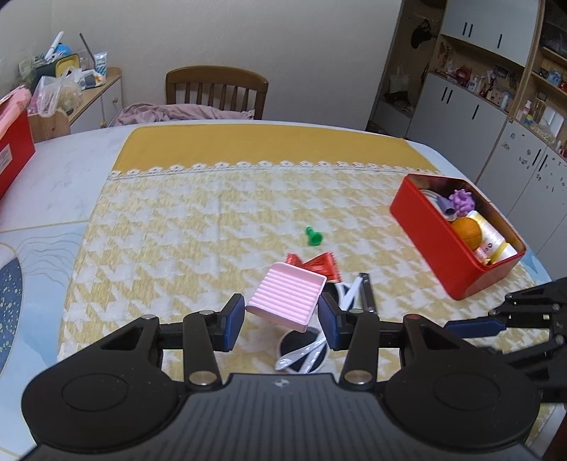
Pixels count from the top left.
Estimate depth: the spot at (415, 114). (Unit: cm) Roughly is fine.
Close to 232 cm.
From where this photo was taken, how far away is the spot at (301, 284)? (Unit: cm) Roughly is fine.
The spot at (301, 284) sits about 17 cm away.
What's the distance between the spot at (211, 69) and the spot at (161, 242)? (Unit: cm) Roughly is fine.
About 96 cm apart.
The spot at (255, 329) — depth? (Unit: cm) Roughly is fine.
About 22 cm from the camera.
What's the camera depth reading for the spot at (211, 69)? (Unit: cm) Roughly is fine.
91 cm or so.
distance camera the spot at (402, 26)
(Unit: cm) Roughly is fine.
That's 212 cm.
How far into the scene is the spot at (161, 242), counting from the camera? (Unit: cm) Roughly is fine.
Estimated at 27 cm.
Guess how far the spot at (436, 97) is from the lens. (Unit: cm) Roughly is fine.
The camera is 200 cm from the spot at (436, 97).
